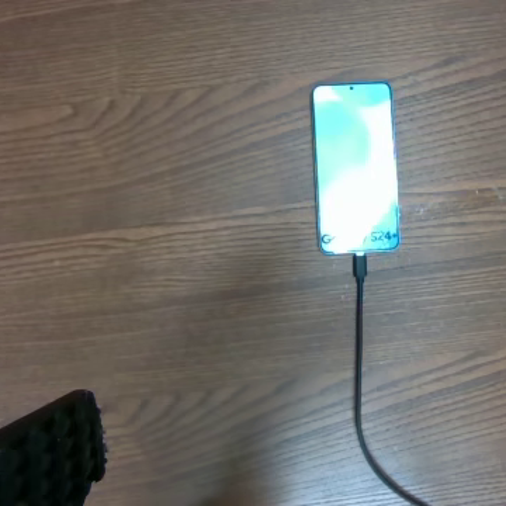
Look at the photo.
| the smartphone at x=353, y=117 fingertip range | 366 mm |
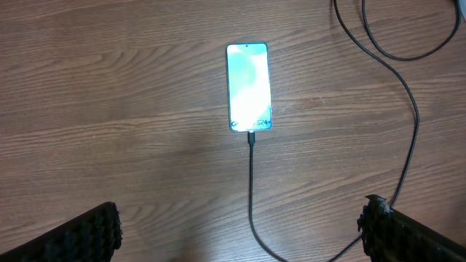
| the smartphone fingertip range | 345 mm |
